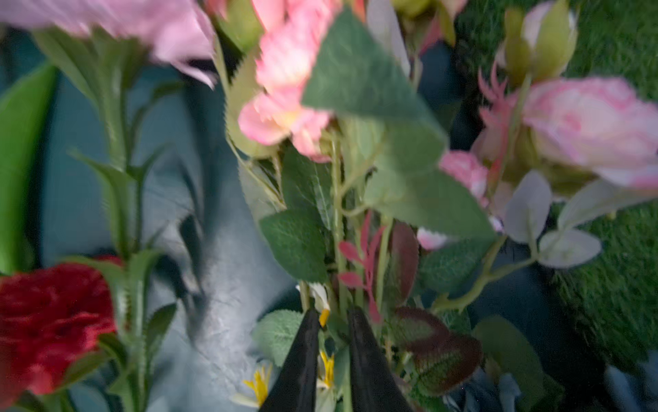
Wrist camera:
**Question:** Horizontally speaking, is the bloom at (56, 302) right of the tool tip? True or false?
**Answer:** False.

